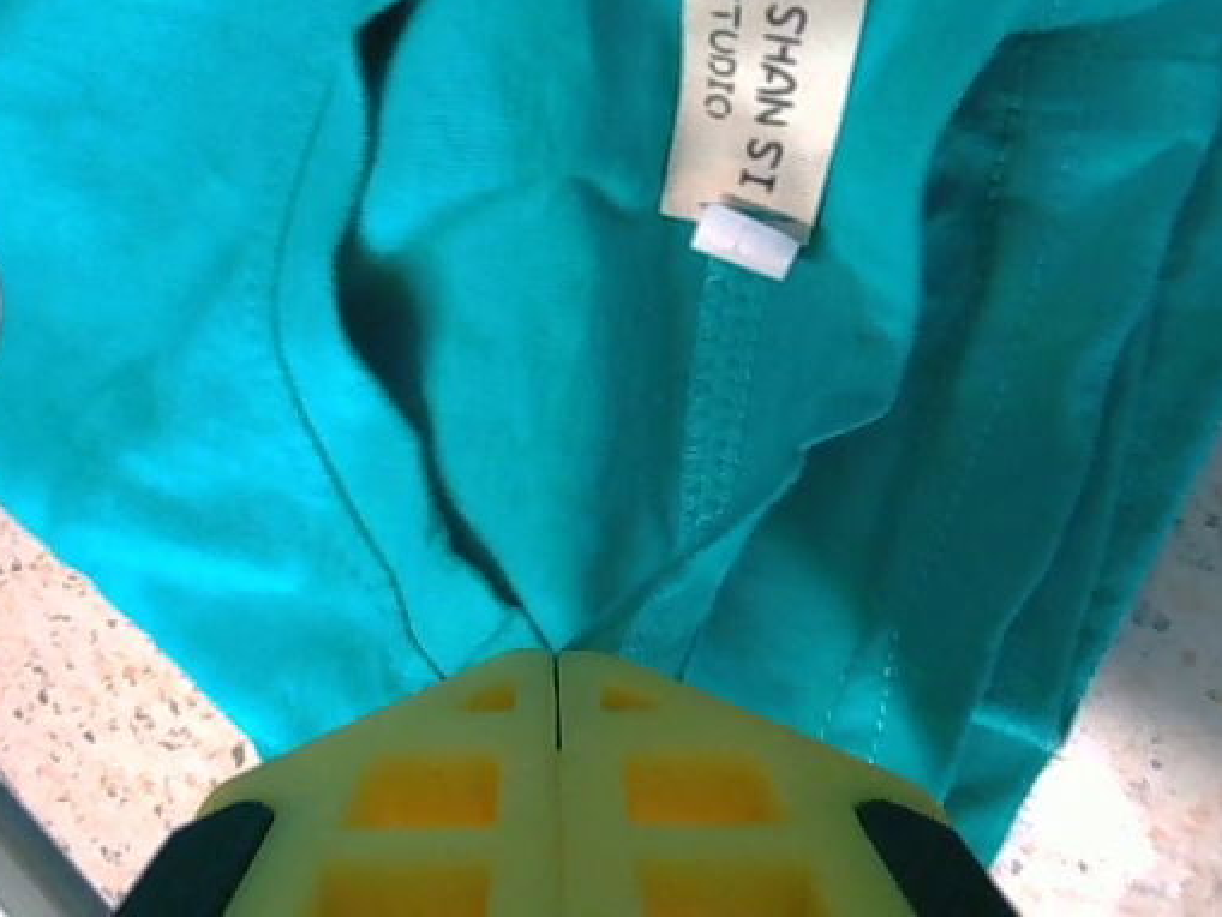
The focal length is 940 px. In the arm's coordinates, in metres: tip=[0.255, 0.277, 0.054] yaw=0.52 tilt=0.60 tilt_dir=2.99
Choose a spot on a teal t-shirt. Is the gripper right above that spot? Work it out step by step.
Teal t-shirt: at (567, 366)
Where the gripper would land: (636, 631)
Gap right in the image ≈ -0.006 m
Gap up in the image ≈ 0.031 m
Image right, in the arm's axes = (cos(yaw), sin(yaw)) = (cos(0.52), sin(0.52)) = (0.868, 0.497)
Image up, in the arm's axes = (-sin(yaw), cos(yaw)) = (-0.497, 0.868)
Move = gap right * image right + gap up * image up = -0.006 * (0.868, 0.497) + 0.031 * (-0.497, 0.868) = (-0.021, 0.024) m
New position = tip + move = (0.255, 0.277) + (-0.021, 0.024) = (0.234, 0.301) m
Length of the move = sqrt((-0.021)^2 + 0.024^2) = 0.032 m
Lined up (within 0.02 m)? 0.032 >= 0.02, so no
